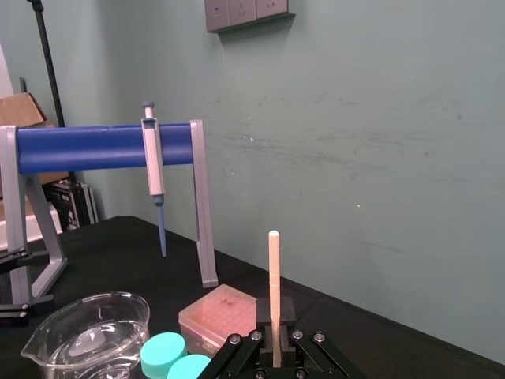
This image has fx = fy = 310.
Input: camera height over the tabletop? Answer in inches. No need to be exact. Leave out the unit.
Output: 12
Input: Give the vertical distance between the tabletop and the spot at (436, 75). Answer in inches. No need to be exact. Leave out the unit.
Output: 13
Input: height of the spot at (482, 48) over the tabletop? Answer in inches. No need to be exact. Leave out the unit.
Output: 15
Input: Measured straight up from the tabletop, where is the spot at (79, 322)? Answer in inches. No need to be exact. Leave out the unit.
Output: 4
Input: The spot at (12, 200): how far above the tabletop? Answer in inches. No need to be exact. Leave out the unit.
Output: 7
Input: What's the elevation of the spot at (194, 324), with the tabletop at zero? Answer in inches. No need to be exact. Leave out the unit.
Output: 2
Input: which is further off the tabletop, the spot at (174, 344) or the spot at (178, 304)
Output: spot at (174, 344)
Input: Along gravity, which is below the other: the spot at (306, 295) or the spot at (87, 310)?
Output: spot at (306, 295)
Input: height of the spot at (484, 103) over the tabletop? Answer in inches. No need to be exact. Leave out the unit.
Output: 12
